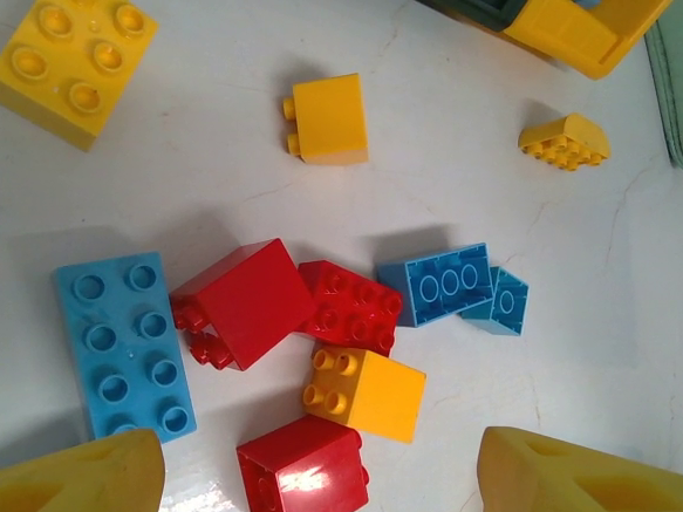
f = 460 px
(1) If the column index for the yellow lego located at [66, 67] were accidentally copied from the red block located at [305, 477], would it be too large or too small, with columns numbered left to right?
Solution: too large
(2) If the photo were mistakenly rotated 180 degrees and then flipped left-to-right, which side of centre would the long blue lego located at [115, 299] be on, right or left?
Solution: left
(3) Which direction, left or right in the image, do you nudge the red block located at [305, 477] to move it nearer the yellow lego located at [66, 67]?
Solution: left
